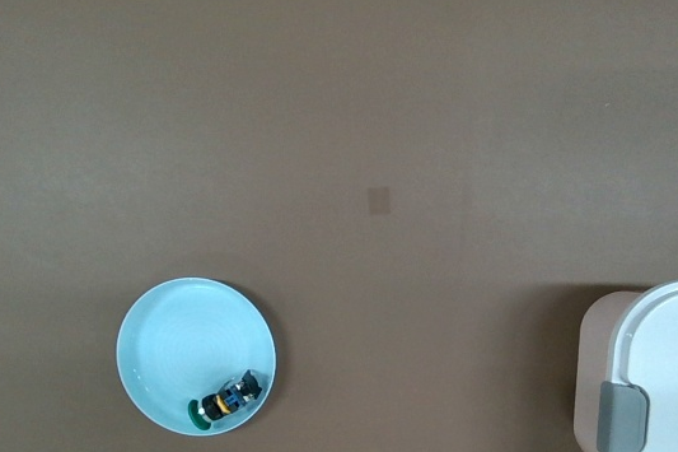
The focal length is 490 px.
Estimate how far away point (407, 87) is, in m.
0.53
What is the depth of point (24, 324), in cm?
58.6
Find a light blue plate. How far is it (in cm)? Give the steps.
Location: (190, 336)
Opposite edges: (117, 356), (275, 356)
Size in the image = 275 - 117 = 158 px
Actual size ≈ 18.3 cm
Depth = focal length × actual size / size in the image = 490 × 18.3 / 158 = 56.8 cm
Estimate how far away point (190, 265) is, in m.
0.57
